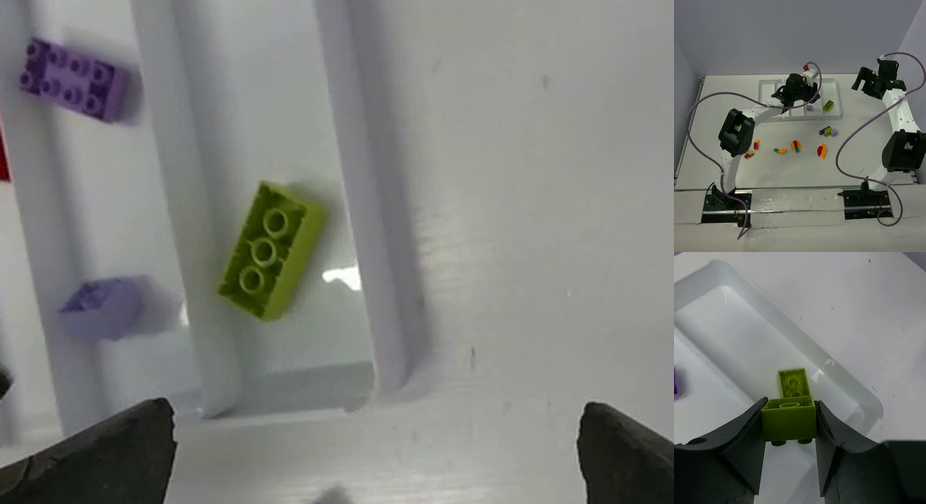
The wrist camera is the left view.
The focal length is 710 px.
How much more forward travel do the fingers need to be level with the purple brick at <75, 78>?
0.268 meters from the fingertips.
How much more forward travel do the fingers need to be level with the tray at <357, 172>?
0.195 meters from the fingertips.
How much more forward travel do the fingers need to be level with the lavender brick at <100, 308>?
0.167 meters from the fingertips.
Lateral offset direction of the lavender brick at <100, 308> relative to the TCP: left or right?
The lavender brick at <100, 308>? left.
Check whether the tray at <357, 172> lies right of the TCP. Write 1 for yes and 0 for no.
0
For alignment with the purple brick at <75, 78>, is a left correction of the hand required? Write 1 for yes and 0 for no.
1
